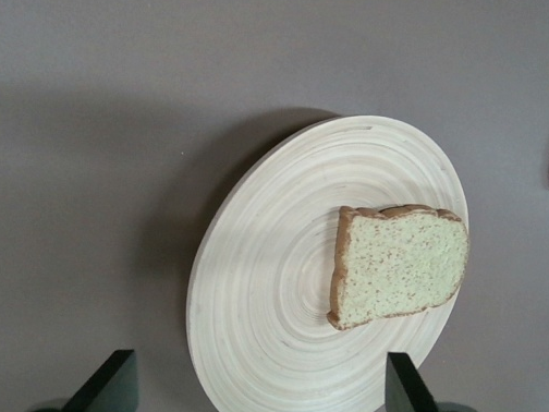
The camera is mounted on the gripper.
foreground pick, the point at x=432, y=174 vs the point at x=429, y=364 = point at x=432, y=174
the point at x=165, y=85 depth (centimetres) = 29
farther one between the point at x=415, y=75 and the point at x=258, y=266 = point at x=415, y=75
